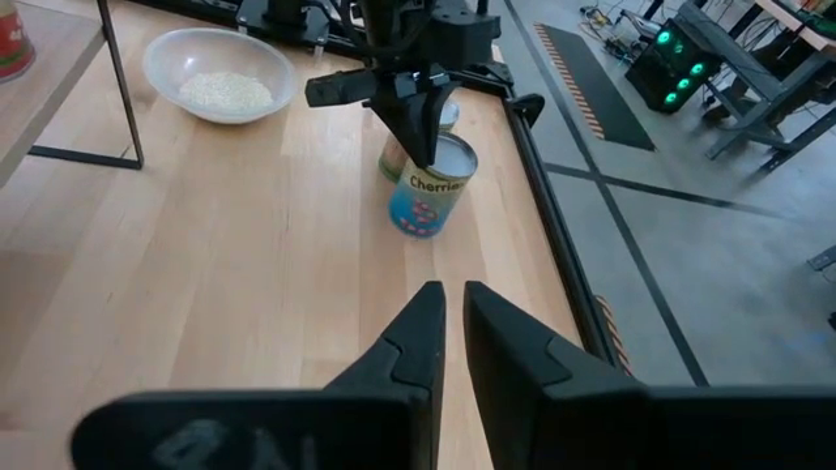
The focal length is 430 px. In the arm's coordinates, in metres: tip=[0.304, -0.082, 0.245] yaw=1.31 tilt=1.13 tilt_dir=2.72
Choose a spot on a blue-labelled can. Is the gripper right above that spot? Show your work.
Blue-labelled can: pixel (434, 192)
Going straight down, the gripper lands: below the image
Gap right in the image ~ 0.067 m
Gap up in the image ~ 0.262 m
Image right, in the arm's axes = (cos(yaw), sin(yaw)) = (cos(1.31), sin(1.31)) = (0.258, 0.966)
Image up, in the arm's axes = (-sin(yaw), cos(yaw)) = (-0.966, 0.258)
Move = gap right * image right + gap up * image up = 0.067 * (0.258, 0.966) + 0.262 * (-0.966, 0.258) = (-0.236, 0.132) m
Target = tip + move = (0.304, -0.082) + (-0.236, 0.132) = (0.068, 0.050) m
Length of the move = sqrt((-0.236)**2 + 0.132**2) = 0.270 m
Lined up (within 0.02 m)? 0.270 >= 0.02, so no
